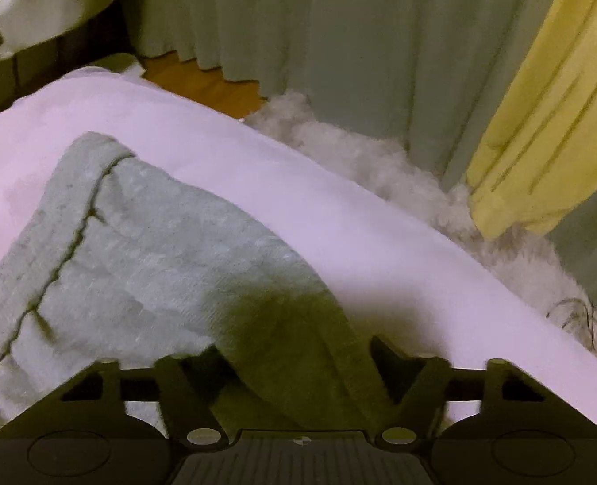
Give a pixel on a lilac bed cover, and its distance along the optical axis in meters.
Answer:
(344, 215), 0.206 meters

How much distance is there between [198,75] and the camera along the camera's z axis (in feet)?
3.676

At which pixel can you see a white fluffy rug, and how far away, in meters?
(388,163), 0.931 meters

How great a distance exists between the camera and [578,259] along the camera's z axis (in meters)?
0.732

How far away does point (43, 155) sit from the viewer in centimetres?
21.9

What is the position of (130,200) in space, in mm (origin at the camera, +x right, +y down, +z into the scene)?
(-98, -25, 174)

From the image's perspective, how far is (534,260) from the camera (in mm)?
801

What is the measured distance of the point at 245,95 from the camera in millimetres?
1060

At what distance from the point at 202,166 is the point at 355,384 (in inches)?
6.69

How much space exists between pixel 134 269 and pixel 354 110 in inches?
33.68

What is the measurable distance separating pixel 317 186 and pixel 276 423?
0.486ft

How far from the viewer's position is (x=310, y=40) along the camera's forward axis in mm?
757

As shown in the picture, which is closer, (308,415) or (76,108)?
(308,415)

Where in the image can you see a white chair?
[43,3]

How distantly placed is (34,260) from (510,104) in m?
0.851

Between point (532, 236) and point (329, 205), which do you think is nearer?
point (329, 205)

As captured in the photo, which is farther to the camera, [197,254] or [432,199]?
[432,199]

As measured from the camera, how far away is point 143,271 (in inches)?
6.32

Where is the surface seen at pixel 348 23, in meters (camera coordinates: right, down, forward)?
(0.119, -0.532, 0.664)

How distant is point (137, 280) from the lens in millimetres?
160
